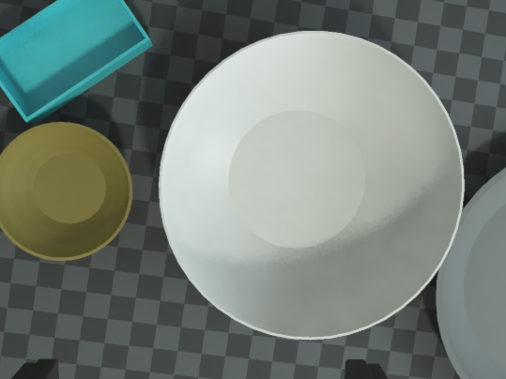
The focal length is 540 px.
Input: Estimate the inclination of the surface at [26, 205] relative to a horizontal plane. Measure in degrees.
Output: 43
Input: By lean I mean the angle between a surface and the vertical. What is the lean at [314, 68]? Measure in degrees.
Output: 46
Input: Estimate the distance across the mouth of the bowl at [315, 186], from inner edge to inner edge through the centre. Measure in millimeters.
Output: 176
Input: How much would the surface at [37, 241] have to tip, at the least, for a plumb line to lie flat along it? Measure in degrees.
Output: 38
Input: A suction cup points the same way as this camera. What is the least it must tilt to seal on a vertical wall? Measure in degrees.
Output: 82
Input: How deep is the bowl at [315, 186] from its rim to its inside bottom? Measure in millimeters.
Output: 53
